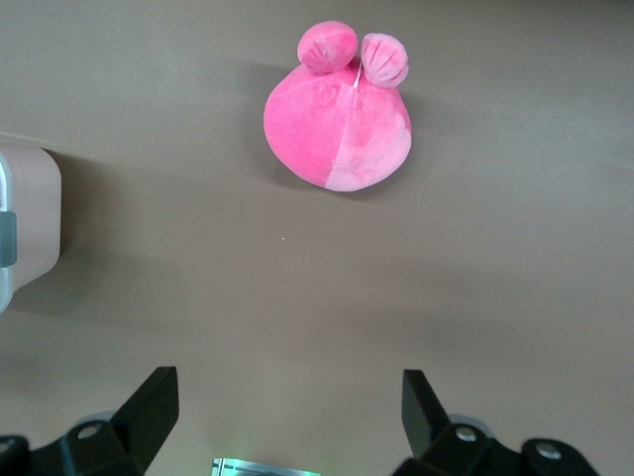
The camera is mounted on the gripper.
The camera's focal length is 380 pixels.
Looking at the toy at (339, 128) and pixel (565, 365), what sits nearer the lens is the toy at (339, 128).
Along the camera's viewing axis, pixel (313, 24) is 52.3 cm out.
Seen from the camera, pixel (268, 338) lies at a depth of 62.5 cm.
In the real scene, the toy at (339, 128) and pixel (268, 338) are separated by 36.5 cm, point to point.
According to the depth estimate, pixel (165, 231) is 58.4 cm from the camera.
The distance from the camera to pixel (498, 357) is 63.6 cm.
